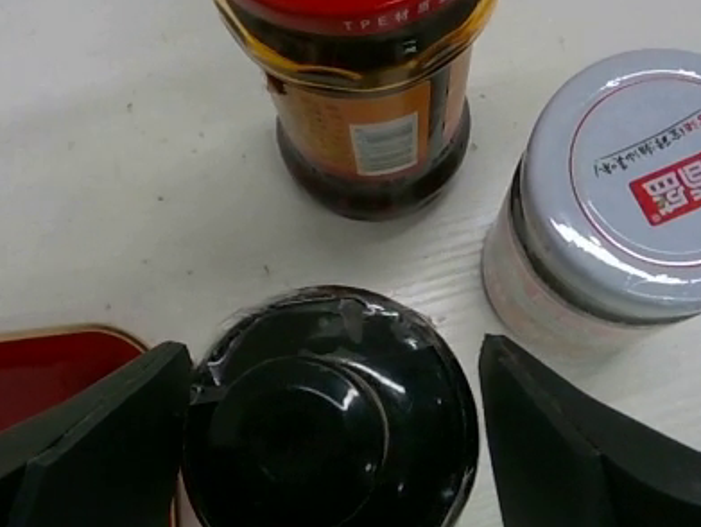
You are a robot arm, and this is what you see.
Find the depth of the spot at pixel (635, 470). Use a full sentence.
The spot at pixel (635, 470) has a depth from the camera of 7.6 cm.
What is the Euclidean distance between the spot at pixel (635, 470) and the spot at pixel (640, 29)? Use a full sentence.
As the crow flies, the spot at pixel (635, 470) to the spot at pixel (640, 29) is 23.4 cm.
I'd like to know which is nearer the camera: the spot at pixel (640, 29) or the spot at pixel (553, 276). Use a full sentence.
Measured from the camera, the closer of the spot at pixel (640, 29) and the spot at pixel (553, 276) is the spot at pixel (553, 276).
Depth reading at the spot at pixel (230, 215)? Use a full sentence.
In camera coordinates, the spot at pixel (230, 215) has a depth of 25.9 cm.
